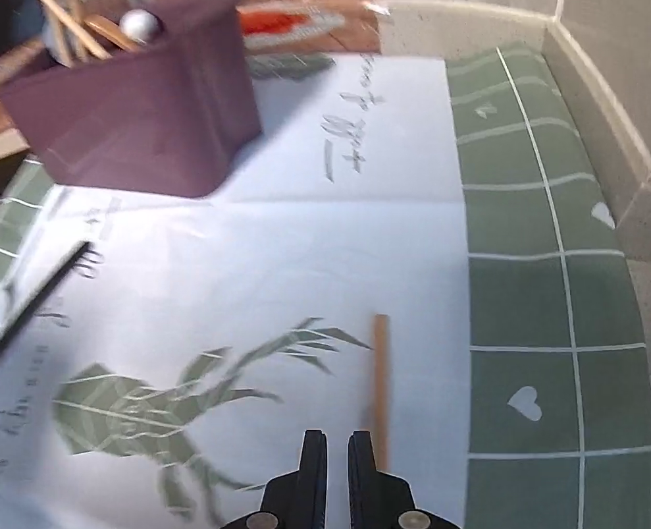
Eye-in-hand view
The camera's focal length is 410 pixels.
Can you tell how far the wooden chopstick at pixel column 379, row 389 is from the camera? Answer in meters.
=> It's roughly 0.159 m from the lens.
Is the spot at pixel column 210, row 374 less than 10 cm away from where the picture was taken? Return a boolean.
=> false
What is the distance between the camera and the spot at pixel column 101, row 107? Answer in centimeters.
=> Its depth is about 19.3 cm.
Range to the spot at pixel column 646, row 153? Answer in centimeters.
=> 15.4 cm or so.
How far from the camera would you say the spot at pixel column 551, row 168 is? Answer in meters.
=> That's 0.200 m.
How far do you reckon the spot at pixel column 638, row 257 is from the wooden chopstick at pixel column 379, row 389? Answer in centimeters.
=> My estimate is 16.5 cm.
